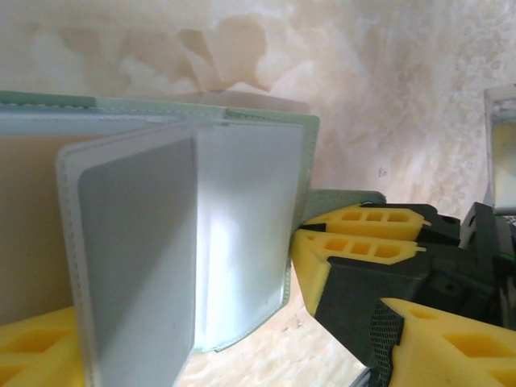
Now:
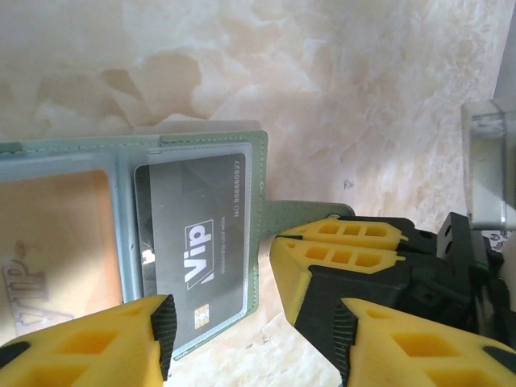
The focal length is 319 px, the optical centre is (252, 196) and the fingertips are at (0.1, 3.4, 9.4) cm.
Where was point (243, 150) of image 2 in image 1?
[296, 132]
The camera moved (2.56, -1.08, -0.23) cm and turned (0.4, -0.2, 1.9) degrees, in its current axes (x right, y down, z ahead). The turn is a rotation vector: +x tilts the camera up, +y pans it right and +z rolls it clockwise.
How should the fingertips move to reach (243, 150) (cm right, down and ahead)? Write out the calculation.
Match in image 1: (296, 132)
Lens distortion: small
Corrected for the turn = (296, 132) rotated by (-0.4, 0.2, -1.9) degrees = (295, 133)
Disparity in x = 295 - 243 = 52 px
Pixels from centre = 295 - 252 = 43 px
Depth = (focal length · move right - pixels from centre · move ahead) / disparity = (319 · 2.56 - 43 · (-0.23)) / 52 = (816.64 - (-9.89)) / 52 = 826.53 / 52 = 15.9 cm
Right of the camera = (x - centre x) · depth / focal length = (243 - 252) · 15.9 / 319 = -0.4 cm
Down from the camera = (y - centre y) · depth / focal length = (150 - 196) · 15.9 / 319 = -2.3 cm
Offset = (right, down, depth) - fingertips = (-0.4, -2.3, 15.9) - (0.1, 3.4, 9.4) = (-0.5, -5.7, 6.5) cm
Would closing now pinch that exact spot? no
